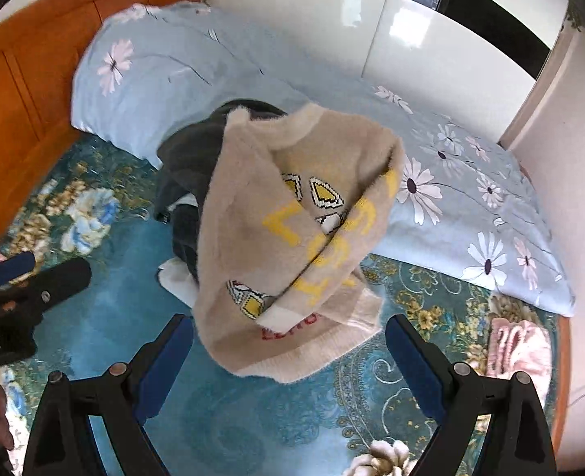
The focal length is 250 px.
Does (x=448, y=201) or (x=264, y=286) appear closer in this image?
(x=264, y=286)

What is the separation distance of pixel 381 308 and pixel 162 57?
30.30 inches

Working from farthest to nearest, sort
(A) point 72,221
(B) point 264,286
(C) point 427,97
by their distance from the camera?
(C) point 427,97 > (A) point 72,221 > (B) point 264,286

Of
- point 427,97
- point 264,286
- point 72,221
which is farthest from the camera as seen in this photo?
point 427,97

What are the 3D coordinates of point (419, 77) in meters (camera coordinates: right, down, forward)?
(0.620, -0.784, 0.907)

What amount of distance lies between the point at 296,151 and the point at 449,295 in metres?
0.445

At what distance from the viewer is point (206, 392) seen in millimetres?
313

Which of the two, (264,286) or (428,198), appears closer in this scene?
(264,286)

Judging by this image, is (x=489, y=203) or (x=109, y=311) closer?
(x=109, y=311)

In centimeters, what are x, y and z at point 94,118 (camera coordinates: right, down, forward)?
(-56.1, -34.9, 47.9)

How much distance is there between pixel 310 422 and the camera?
305mm

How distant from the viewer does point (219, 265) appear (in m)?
0.271

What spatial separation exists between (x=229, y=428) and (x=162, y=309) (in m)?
0.233

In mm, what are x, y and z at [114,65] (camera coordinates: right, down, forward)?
(-468, -468, 412)

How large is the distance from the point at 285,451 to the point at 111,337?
1.182ft

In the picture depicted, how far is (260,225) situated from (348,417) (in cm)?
32.8

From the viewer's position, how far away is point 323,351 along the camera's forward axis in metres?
0.361

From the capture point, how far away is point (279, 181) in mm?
266

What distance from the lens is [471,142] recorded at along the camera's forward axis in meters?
0.762

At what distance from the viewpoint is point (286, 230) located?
0.891ft

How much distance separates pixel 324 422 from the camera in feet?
1.007

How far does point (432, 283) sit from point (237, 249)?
16.67 inches

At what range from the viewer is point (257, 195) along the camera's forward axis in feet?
0.867
